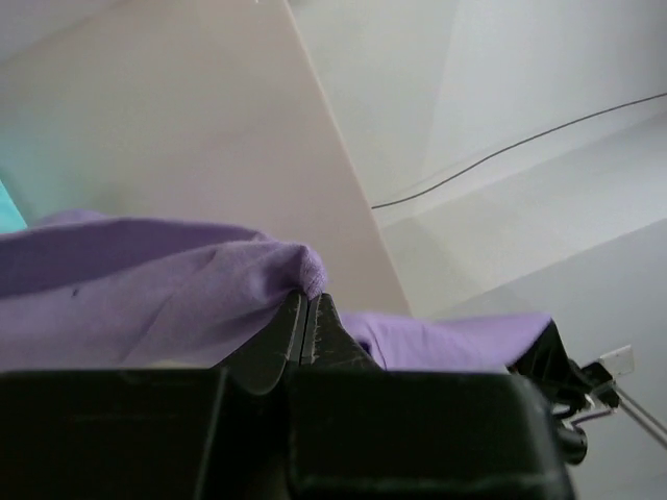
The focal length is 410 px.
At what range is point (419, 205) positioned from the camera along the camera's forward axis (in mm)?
1424

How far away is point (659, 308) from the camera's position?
1046 mm

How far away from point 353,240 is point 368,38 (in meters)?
0.822

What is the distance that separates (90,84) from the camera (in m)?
0.610

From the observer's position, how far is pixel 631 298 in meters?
1.019

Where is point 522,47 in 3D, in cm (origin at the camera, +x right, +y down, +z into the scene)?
(62.4, -65.5, 128.2)

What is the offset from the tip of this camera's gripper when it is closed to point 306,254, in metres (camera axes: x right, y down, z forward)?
(-0.002, -0.016, 0.017)

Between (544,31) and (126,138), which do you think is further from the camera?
(544,31)

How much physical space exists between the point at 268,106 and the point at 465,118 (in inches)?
36.22

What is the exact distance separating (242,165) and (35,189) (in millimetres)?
334

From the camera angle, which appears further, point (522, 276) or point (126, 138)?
point (522, 276)

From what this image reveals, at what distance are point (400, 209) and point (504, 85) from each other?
51.9 centimetres

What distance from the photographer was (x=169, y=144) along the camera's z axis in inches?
25.52

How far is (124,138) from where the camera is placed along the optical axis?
2.100 ft

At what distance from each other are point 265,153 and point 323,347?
0.611 meters

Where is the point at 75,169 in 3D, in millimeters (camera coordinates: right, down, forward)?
(-400, -136, 649)

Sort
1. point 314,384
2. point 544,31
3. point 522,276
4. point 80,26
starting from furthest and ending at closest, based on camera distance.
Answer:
point 544,31, point 522,276, point 80,26, point 314,384

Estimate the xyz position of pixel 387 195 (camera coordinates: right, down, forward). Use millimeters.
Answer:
(213, -203, 1415)

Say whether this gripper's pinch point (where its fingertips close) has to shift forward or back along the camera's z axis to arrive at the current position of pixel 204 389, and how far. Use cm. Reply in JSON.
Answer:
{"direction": "back", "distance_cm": 11.3}

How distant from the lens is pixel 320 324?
107mm

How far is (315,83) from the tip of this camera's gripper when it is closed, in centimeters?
56.3

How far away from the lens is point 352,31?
123.2cm

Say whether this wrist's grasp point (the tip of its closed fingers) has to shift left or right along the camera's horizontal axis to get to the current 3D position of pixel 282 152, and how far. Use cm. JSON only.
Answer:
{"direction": "left", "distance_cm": 6.4}

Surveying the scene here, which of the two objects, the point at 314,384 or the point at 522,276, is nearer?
the point at 314,384

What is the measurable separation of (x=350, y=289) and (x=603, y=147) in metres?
1.177

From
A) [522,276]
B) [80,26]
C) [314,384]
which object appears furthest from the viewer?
[522,276]

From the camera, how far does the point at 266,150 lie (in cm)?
66.3
